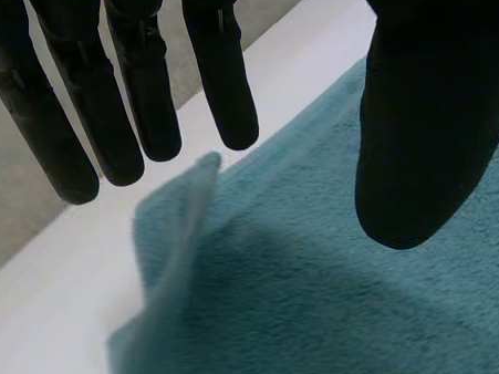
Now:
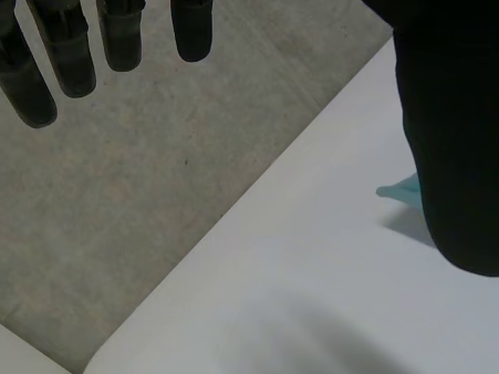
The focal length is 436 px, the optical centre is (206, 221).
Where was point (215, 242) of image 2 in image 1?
[89, 205]
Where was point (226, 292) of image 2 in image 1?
[94, 260]
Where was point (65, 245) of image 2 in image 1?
out of view
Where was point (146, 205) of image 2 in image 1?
[0, 151]
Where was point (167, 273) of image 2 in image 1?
[25, 244]
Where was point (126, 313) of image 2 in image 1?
out of view
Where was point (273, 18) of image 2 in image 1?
out of view
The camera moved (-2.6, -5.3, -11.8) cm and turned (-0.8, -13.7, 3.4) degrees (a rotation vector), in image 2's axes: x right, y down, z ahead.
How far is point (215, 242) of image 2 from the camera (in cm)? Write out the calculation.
In image 1: (89, 205)
Lens distortion: small
Corrected for the turn = (89, 205) rotated by (0.8, 13.7, -3.4) degrees = (195, 203)
Shift in y = 203 - 242 = -39 px
Pixels from centre = 203 - 221 = -18 px
Depth = (focal length * move down - pixels from centre * move ahead) / shift = (436 * (-5.3) - (-18) * (-11.8)) / (-39) = (-2310.8 - 212.4) / (-39) = -2523.2 / (-39) = 64.7 cm
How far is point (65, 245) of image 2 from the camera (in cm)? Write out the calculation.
In image 1: out of view, so can't triangulate
Estimated depth: about 63.5 cm
